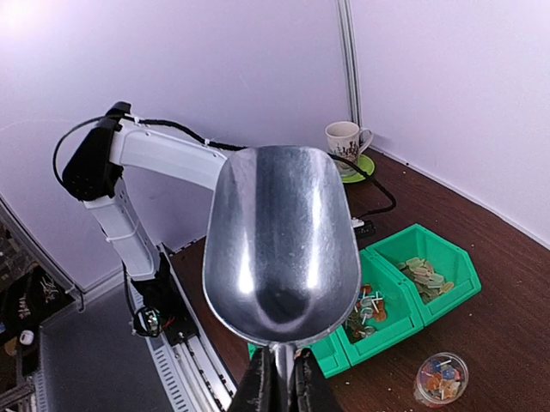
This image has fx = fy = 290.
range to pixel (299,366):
77 mm
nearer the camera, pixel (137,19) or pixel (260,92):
pixel (137,19)
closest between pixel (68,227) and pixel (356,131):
pixel (68,227)
